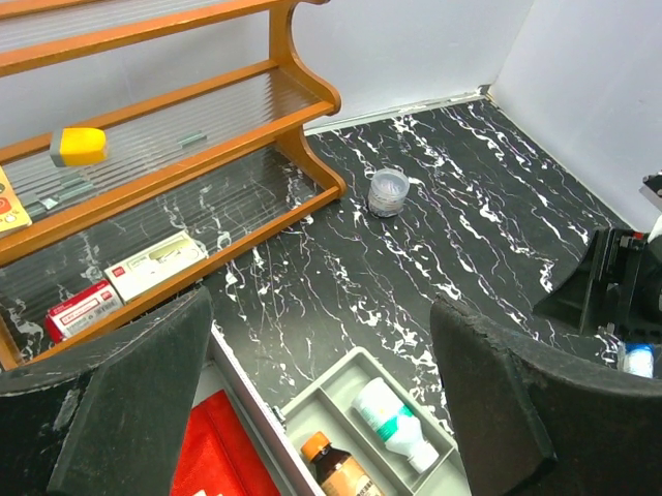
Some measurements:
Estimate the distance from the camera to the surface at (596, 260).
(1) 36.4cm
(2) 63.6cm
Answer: (1) 36.4cm
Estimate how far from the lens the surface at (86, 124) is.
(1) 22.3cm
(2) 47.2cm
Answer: (2) 47.2cm
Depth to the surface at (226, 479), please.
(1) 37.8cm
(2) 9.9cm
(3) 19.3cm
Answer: (1) 37.8cm
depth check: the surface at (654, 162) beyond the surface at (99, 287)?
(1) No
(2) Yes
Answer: (2) Yes
